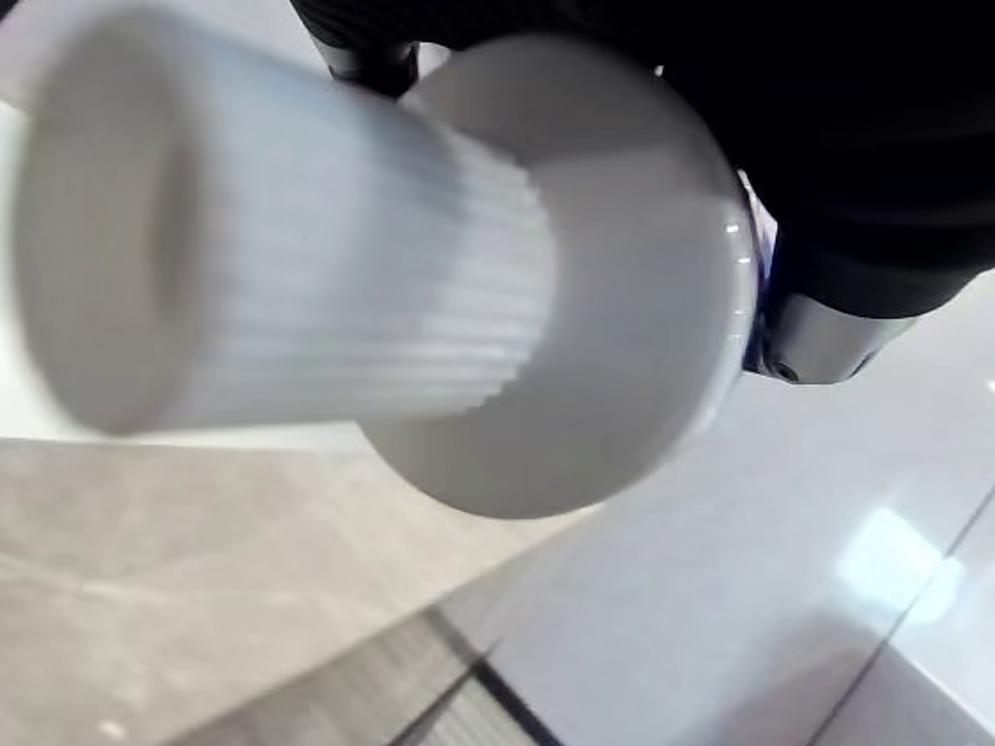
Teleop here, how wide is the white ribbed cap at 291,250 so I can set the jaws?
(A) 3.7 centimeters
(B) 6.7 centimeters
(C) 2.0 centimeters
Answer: A
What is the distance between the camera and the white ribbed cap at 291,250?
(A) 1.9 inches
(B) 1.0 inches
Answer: A
